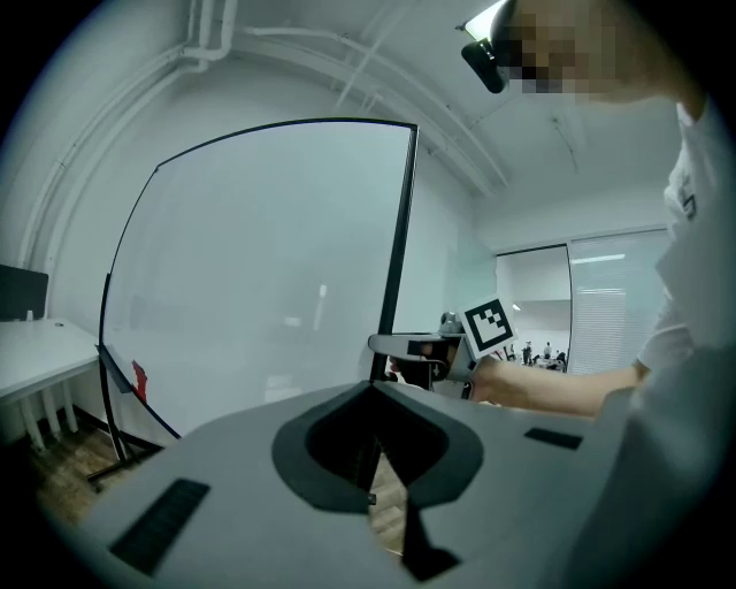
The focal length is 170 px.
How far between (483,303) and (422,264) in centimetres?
139.1

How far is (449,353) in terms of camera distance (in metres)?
0.201

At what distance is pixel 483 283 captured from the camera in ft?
5.680

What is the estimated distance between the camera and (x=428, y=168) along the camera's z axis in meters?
1.694

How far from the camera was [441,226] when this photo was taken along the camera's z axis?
169.1 centimetres

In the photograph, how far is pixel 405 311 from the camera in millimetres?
1383

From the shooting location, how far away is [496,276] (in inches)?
72.60

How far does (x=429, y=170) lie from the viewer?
5.588 feet

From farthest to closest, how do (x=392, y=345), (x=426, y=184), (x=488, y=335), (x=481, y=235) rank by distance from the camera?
(x=481, y=235) → (x=426, y=184) → (x=392, y=345) → (x=488, y=335)

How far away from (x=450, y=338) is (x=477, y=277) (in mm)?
1841

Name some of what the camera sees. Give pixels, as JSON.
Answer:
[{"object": "board", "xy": [265, 265]}]

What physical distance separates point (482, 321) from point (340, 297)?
181 millimetres

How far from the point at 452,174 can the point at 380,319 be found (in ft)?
8.678

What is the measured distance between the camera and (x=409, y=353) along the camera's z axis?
0.209m

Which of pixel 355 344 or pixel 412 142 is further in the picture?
pixel 412 142

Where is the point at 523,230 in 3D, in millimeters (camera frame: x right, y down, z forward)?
(1833, -759, 1588)

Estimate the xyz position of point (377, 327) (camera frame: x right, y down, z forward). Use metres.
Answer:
(0.013, 0.049, 0.254)

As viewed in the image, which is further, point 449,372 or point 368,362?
point 368,362
